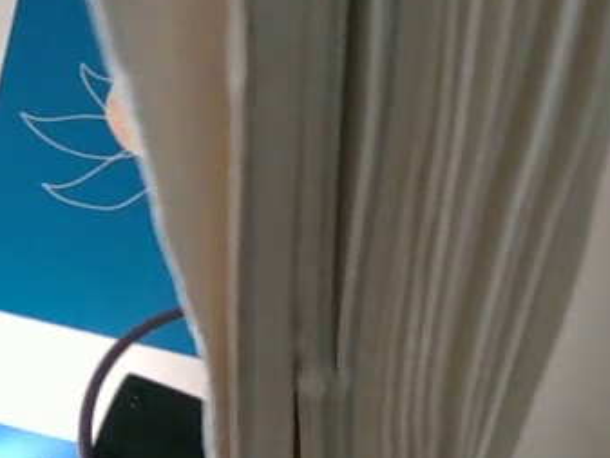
The camera's distance to the cream pages seen at (x=390, y=223) comes out to 0.057 m.
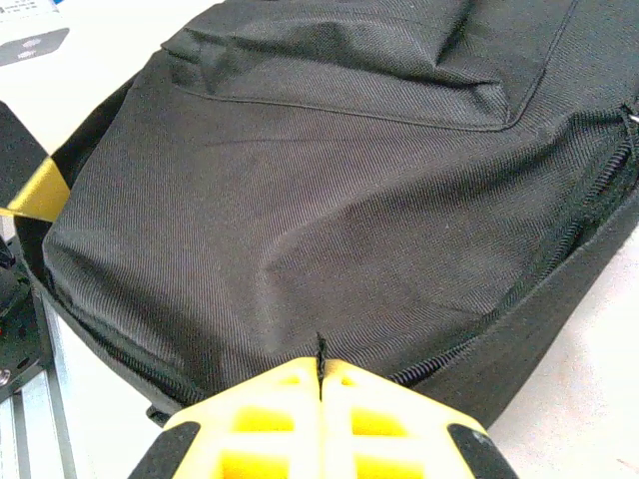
The camera's distance to the bag seen at (x=329, y=200) comes out to 0.207 m.
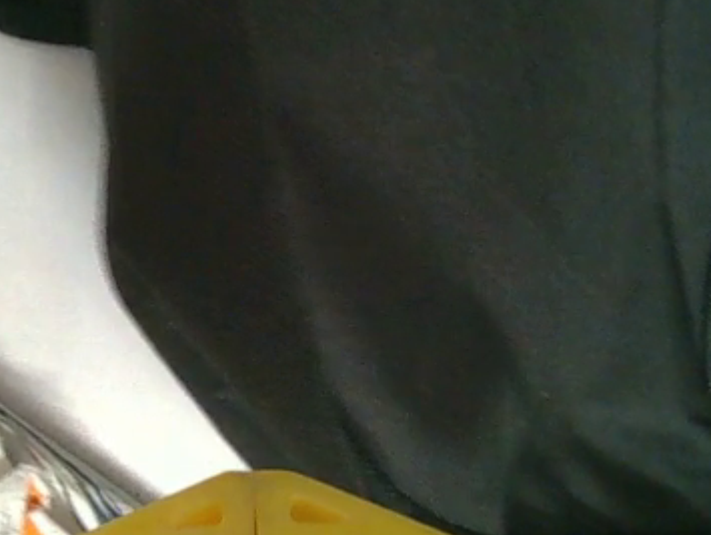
The camera's distance to pixel (x=3, y=355) comes out to 0.200 m.
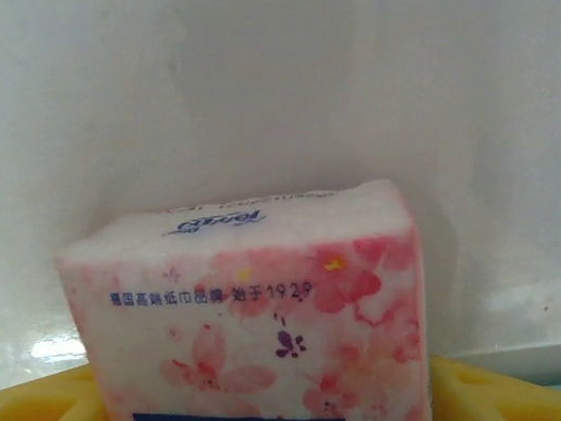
The camera's distance to pixel (x=45, y=251) comes out to 0.085 m.
